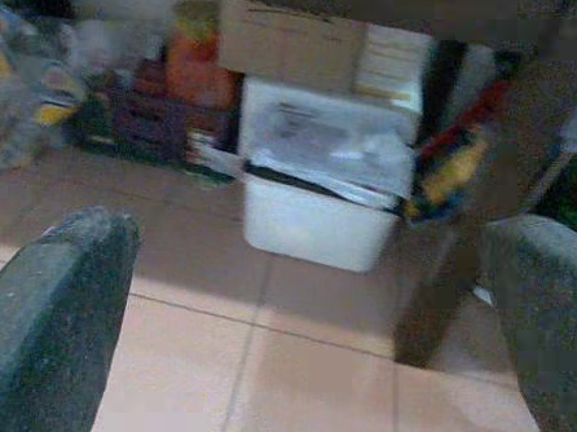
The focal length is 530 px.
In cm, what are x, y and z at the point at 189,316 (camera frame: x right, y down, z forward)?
(-18.9, 19.1, 99.6)

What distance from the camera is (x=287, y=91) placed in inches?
44.14

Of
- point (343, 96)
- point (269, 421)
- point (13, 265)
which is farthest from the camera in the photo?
point (343, 96)

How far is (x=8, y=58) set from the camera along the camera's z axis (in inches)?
41.41

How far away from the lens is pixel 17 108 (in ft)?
3.568

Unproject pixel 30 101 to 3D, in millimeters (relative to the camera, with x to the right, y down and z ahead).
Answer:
(-550, -244, 1087)

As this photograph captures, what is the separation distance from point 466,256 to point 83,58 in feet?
3.071

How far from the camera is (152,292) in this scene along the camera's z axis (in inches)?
40.26

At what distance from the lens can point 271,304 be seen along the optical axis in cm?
104.3

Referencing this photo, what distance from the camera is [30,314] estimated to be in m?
0.064

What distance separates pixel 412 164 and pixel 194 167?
556mm

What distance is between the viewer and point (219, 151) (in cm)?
126.2

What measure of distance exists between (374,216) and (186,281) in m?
0.395

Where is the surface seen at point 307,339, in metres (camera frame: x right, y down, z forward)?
(0.035, 0.233, 0.996)

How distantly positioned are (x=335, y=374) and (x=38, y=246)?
3.049 ft

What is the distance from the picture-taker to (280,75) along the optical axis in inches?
44.24

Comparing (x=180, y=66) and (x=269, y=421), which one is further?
(x=180, y=66)

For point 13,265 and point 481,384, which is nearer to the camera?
point 13,265

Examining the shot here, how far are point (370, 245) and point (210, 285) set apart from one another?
333 millimetres

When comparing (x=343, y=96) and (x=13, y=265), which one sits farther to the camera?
(x=343, y=96)

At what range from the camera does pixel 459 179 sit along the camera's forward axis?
3.482ft

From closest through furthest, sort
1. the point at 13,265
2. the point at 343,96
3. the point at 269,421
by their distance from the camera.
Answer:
1. the point at 13,265
2. the point at 269,421
3. the point at 343,96

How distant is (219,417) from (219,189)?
57.0cm
